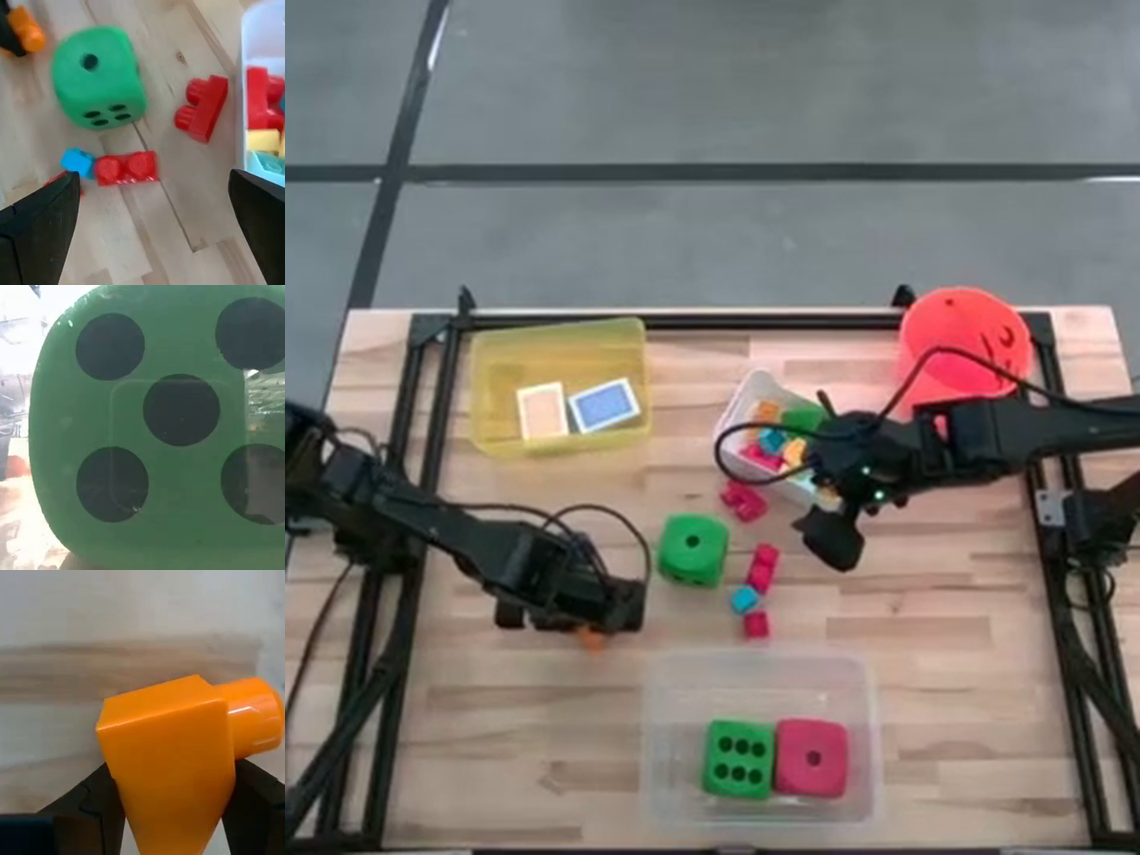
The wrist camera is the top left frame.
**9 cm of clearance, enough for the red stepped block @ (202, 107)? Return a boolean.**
true

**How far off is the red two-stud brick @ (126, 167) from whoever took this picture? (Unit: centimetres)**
25.3 cm

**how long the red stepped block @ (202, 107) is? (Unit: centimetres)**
6.5 cm

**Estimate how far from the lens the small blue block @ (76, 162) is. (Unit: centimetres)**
26.6 cm

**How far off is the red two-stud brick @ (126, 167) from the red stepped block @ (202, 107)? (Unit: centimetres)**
9.6 cm

